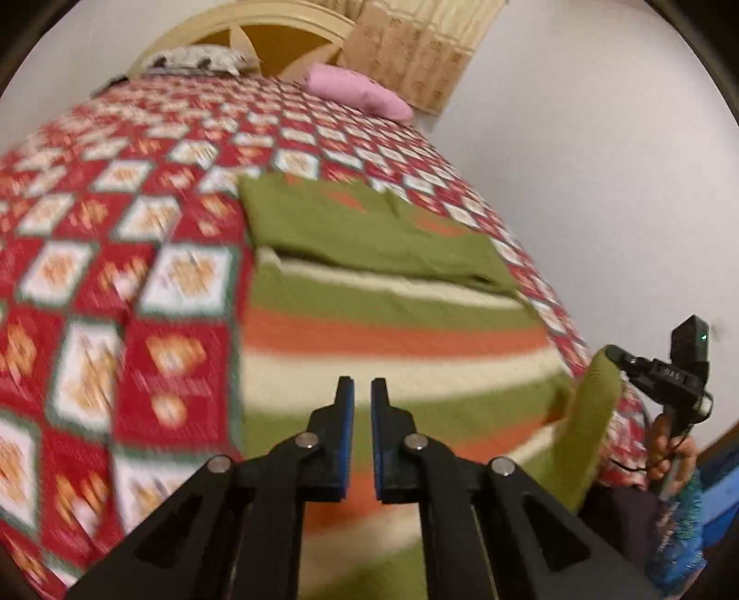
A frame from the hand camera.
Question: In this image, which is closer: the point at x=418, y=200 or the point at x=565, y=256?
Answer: point at x=418, y=200

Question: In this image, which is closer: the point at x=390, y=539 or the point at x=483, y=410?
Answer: point at x=390, y=539

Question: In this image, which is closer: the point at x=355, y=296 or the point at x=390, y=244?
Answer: point at x=355, y=296

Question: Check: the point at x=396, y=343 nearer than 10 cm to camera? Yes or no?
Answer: No.

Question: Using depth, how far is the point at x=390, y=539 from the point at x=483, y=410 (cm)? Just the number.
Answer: 15.0

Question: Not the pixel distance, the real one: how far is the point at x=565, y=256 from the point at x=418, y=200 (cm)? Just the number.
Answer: 123.8

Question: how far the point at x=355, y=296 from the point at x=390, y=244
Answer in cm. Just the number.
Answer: 10.7

